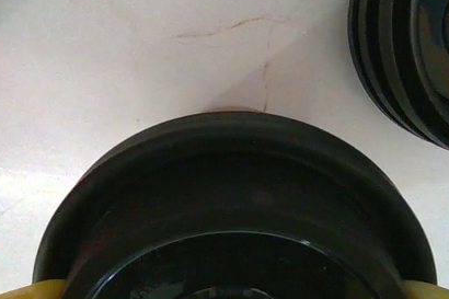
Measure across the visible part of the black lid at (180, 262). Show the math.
Real size ≈ 8.1 cm
Edge pixels: (37, 262), (432, 262)
Apparent size = 432 − 37 = 395 px
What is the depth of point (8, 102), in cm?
17.3
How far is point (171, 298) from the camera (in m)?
0.072
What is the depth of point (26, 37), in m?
0.166
